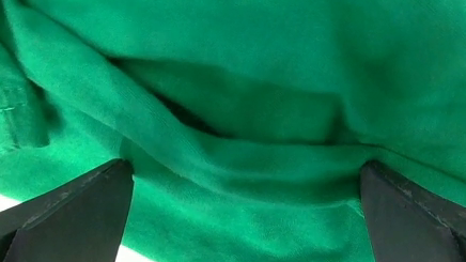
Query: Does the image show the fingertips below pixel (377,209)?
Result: No.
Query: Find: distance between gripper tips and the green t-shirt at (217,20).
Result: 5.0 centimetres.
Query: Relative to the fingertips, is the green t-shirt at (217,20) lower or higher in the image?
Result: Higher.
